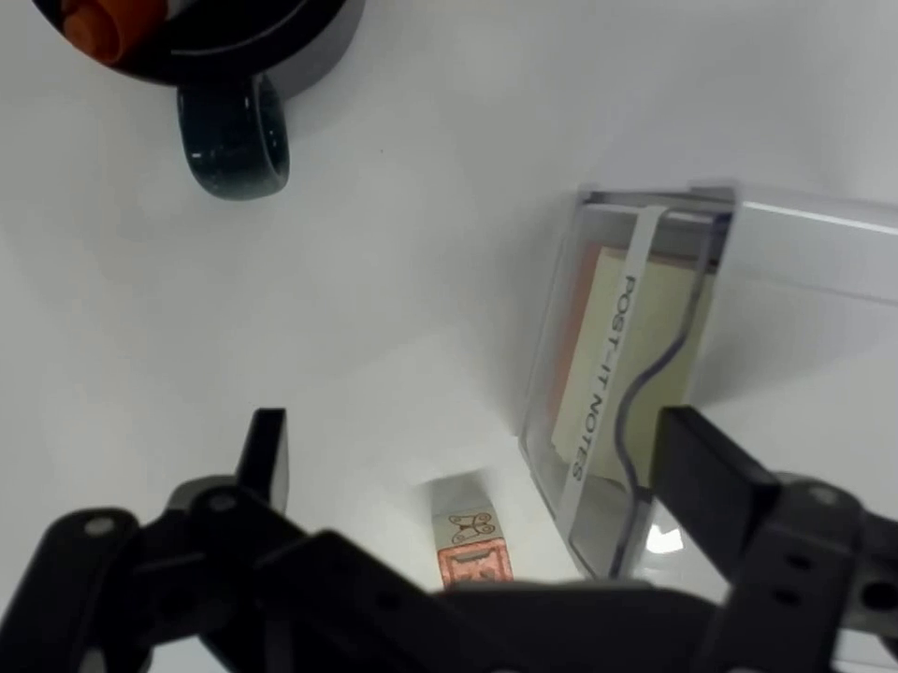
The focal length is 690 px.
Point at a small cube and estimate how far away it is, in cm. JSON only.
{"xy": [473, 547], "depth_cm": 29.3}
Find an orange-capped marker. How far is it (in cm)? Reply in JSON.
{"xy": [112, 26], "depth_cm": 17.5}
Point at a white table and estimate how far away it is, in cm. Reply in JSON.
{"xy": [51, 374], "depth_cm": 31.5}
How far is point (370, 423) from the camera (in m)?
0.316
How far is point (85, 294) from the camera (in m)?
0.305
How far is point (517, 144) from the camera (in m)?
0.282
